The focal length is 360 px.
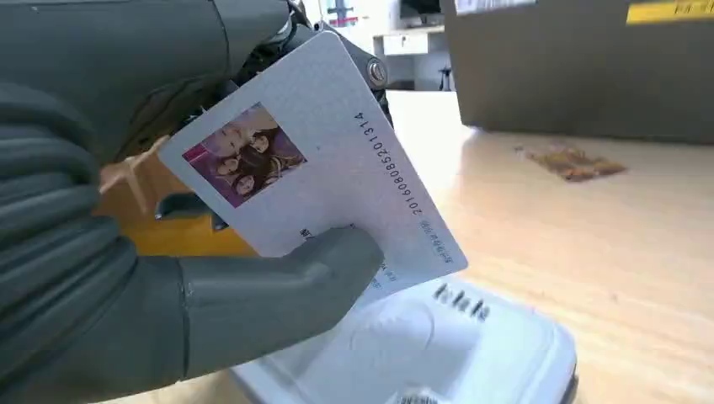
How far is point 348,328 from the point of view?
13.1cm

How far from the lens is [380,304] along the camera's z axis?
140 millimetres

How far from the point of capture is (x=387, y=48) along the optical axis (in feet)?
8.624

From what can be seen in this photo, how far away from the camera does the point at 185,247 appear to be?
186 millimetres
